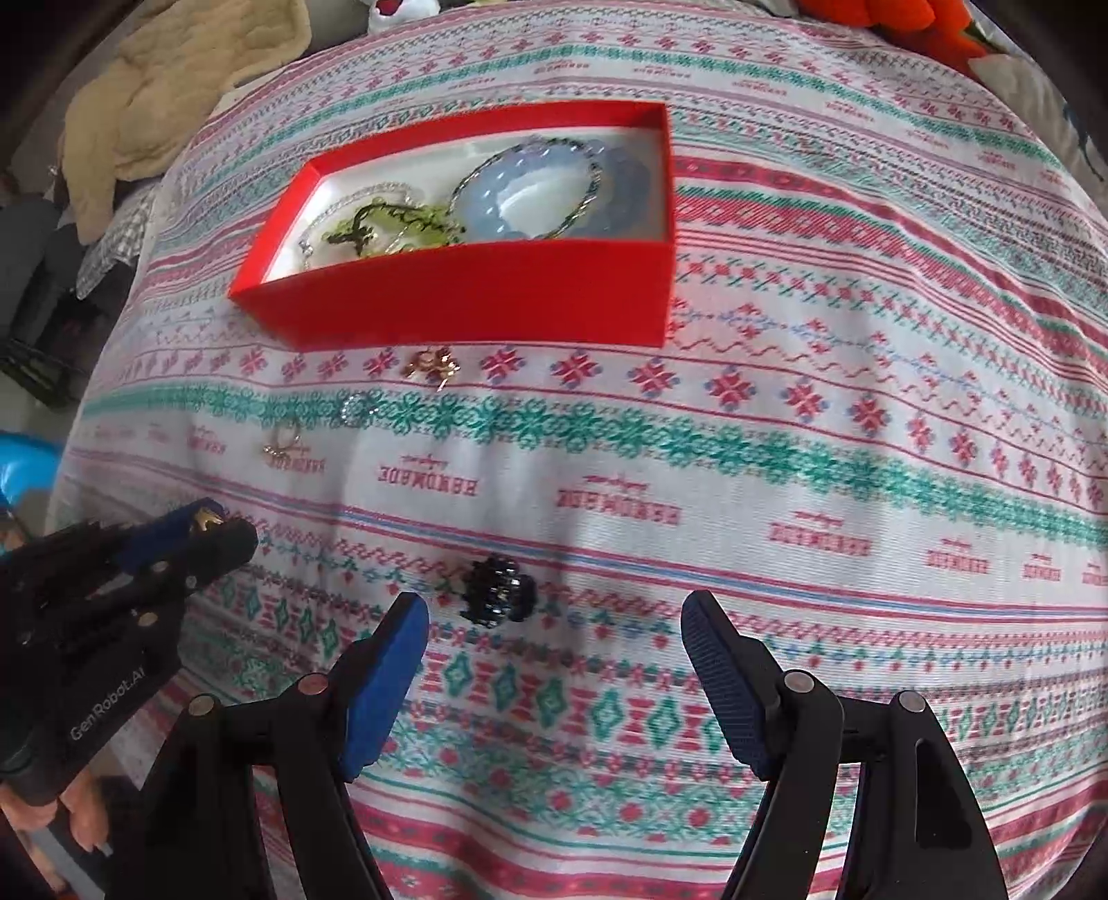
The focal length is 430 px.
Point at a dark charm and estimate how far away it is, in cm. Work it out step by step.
Pixel: (498, 595)
Edge pixels: (465, 588), (536, 595)
Span in pixels = √((536 − 465)² + (595 − 588)²) = 71 px
Actual span ≈ 2.3 cm
Distance from the camera = focal length × actual span / span in pixels = 430 × 2.3 / 71 = 13.9 cm
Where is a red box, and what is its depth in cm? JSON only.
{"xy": [563, 289], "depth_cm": 12.5}
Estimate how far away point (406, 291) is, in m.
0.132
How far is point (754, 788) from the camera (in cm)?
10.2
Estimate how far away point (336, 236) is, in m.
0.142
